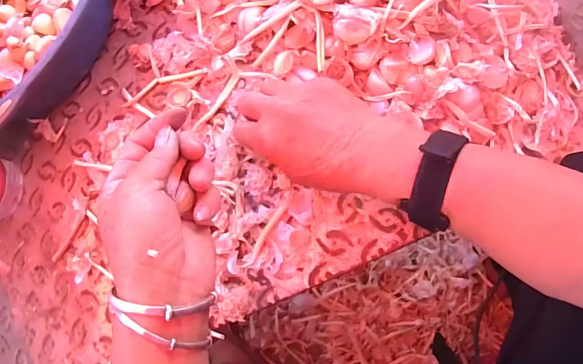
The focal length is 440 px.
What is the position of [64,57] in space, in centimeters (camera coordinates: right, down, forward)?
(-20.6, -12.0, 34.6)

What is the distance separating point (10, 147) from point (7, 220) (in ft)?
0.281

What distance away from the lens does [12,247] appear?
407mm

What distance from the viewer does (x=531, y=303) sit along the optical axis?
30.9cm

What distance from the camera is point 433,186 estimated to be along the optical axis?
261 millimetres

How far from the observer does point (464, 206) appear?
25.0 cm

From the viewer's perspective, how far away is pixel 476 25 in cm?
35.3

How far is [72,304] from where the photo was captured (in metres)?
0.388

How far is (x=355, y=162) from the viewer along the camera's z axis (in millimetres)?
291

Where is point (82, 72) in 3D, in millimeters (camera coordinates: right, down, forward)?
(-223, -124, 416)

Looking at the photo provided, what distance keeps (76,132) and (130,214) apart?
25.6 centimetres

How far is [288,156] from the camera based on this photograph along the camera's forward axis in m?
0.301

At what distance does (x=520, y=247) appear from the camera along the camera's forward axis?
0.753 ft

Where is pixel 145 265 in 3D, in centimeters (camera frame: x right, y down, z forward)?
(-7.7, 4.2, 21.6)
